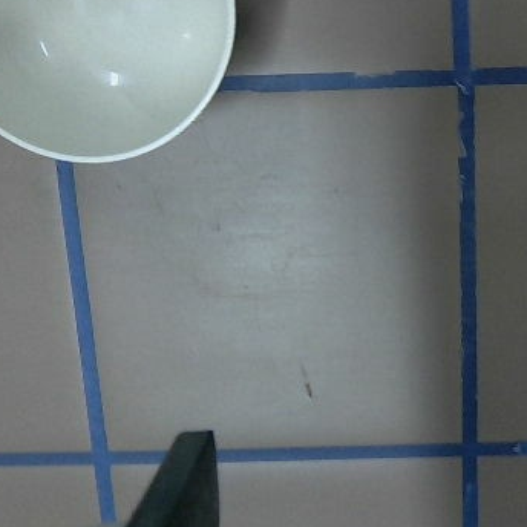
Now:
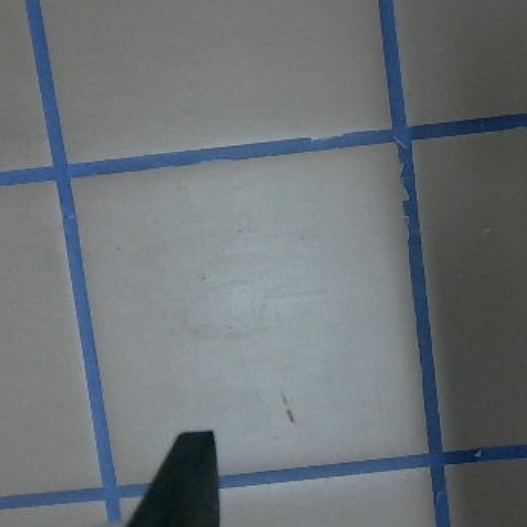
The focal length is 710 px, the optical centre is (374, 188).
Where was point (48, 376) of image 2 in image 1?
[32, 325]
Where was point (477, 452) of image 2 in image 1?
[515, 446]
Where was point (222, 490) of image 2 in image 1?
[225, 465]
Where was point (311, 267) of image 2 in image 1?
[344, 225]
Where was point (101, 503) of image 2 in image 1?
[90, 468]
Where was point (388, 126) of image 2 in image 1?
[448, 66]
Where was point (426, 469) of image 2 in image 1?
[456, 459]
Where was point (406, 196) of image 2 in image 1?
[463, 152]
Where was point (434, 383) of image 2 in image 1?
[473, 367]
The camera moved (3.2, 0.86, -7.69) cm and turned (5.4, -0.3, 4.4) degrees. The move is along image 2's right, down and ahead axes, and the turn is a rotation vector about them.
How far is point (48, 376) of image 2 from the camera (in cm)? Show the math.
Same point in image 1: (32, 325)
Lens distortion: small
Without the rotation = (32, 325) rotated by (-5.4, 0.3, -4.4) degrees = (43, 422)
Disparity in y = 422 - 376 = 46 px
Pixels from centre = 422 - 188 = 234 px
Depth = (focal length * move down - pixels from centre * move ahead) / disparity = (710 * 0.86 - 234 * (-7.69)) / 46 = (610.6 - (-1799.46)) / 46 = 2410.06 / 46 = 52.4 cm
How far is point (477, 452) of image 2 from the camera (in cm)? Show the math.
Same point in image 1: (515, 446)
Lens distortion: small
Without the rotation = (515, 446) rotated by (-5.4, 0.3, -4.4) degrees = (547, 513)
Disparity in x = 547 - 477 = 70 px
Pixels from centre = 547 - 374 = 173 px
Depth = (focal length * move right - pixels from centre * move ahead) / disparity = (710 * 3.2 - 173 * (-7.69)) / 70 = (2272 - (-1330.37)) / 70 = 3602.37 / 70 = 51.5 cm
